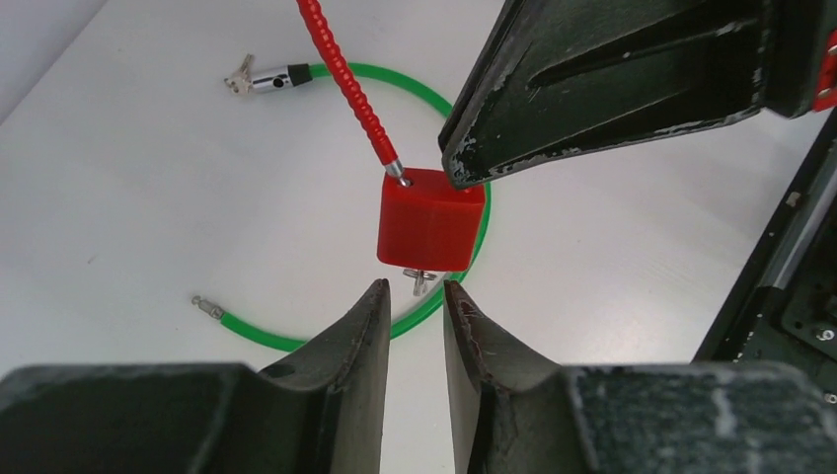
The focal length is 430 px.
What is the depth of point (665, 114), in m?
0.11
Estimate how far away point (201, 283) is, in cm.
40.5
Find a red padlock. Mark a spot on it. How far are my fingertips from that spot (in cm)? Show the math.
Where the fingertips would meet: pixel (416, 289), depth ≈ 14.9 cm
Red padlock: pixel (431, 214), depth ≈ 13.5 cm
Forward = object depth - fingertip depth = 13.5 - 14.9 = -1.4 cm
Right of the fingertips ≈ 0.5 cm
Down from the fingertips ≈ -2.5 cm
Distance = √(forward² + right² + down²) = √((-1.4)² + 0.5² + (-2.5)²) = 2.9 cm
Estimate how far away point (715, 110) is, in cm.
10.8
